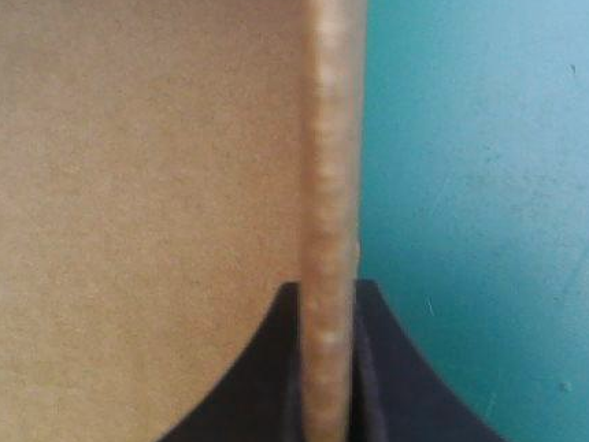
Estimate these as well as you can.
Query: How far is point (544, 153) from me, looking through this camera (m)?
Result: 0.370 m.
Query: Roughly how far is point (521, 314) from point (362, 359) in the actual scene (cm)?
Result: 29.3 cm.
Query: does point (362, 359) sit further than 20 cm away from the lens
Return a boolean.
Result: False
